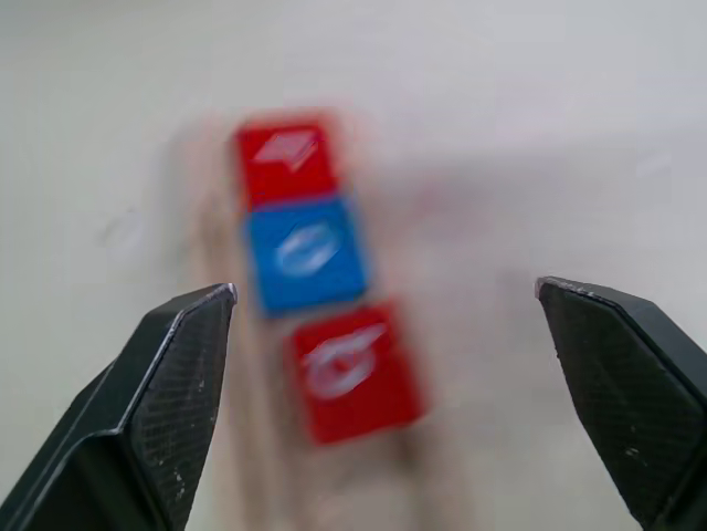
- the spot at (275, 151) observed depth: 13 cm
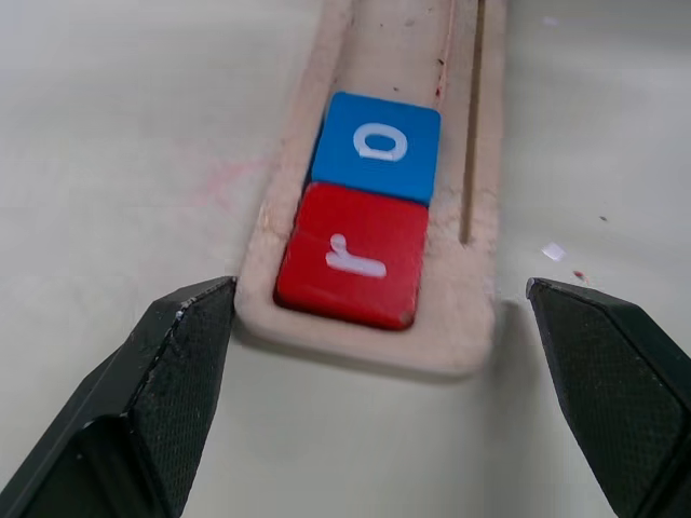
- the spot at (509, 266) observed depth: 11 cm
